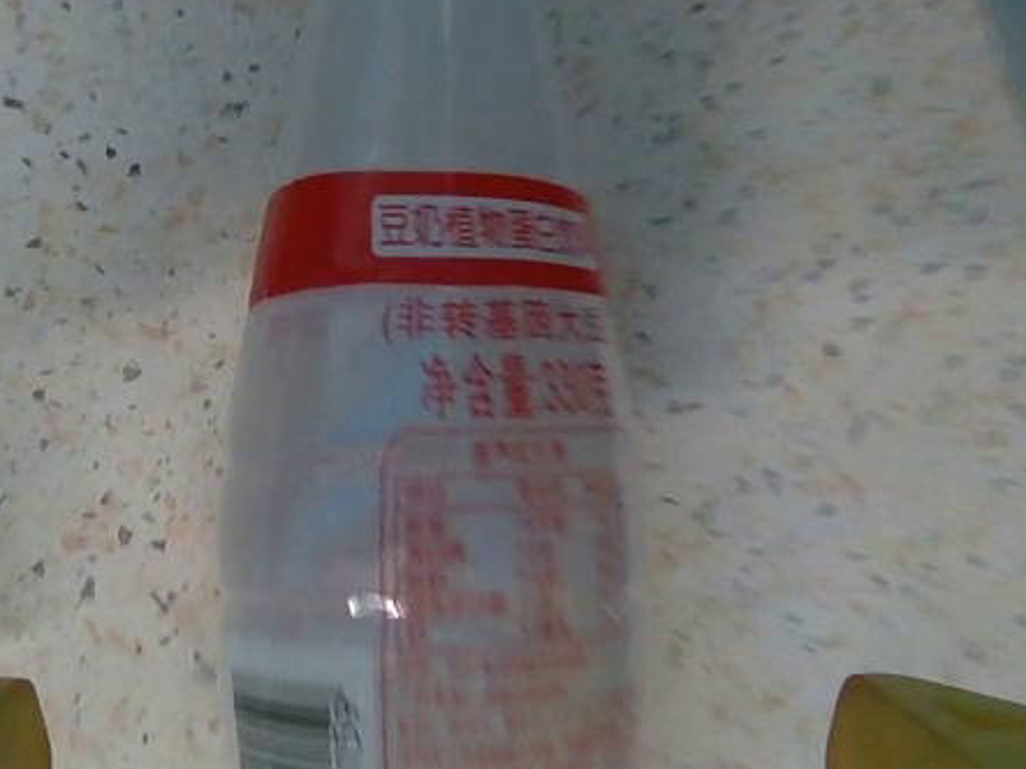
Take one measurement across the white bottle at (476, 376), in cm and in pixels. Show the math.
Real size ≈ 4.5 cm
Endpoints: (236, 378), (618, 376)
Apparent size = √((618 - 236)² + (378 - 376)²) = 382 px
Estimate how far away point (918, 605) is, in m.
0.146
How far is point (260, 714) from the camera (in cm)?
9.8
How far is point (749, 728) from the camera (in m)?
0.148
